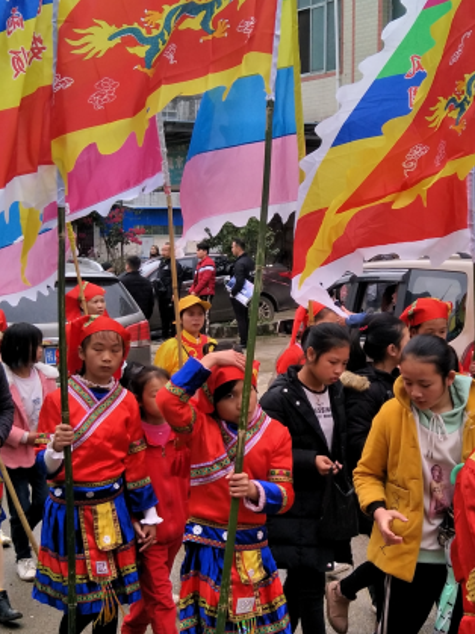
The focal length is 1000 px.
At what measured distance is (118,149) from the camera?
4034mm

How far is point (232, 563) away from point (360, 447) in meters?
1.30

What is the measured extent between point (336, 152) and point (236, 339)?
13.3 m

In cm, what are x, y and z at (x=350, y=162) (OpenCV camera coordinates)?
(49, -66, 430)

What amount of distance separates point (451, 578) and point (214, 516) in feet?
2.91

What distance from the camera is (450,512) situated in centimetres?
362

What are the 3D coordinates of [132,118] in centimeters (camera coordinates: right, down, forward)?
(-41, -78, 398)

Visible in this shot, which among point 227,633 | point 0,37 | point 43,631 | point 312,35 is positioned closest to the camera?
point 227,633

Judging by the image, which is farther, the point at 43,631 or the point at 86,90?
the point at 43,631

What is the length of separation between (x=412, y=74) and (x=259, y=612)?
2358 millimetres

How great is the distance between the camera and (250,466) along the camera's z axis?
12.0ft

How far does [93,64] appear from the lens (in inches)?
156

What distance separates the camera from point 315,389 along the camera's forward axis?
4489mm

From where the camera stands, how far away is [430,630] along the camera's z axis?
5.08 metres

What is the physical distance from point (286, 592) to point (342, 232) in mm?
1621

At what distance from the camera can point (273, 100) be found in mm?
3550

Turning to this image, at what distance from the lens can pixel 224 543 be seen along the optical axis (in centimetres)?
354

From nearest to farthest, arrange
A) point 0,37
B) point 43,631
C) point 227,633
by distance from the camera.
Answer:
point 227,633 < point 0,37 < point 43,631

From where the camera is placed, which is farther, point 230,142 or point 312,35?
point 312,35

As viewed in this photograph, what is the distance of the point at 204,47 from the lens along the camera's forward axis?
393cm

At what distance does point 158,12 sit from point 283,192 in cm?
84

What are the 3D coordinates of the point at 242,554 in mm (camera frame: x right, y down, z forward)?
(20, 856, 3571)
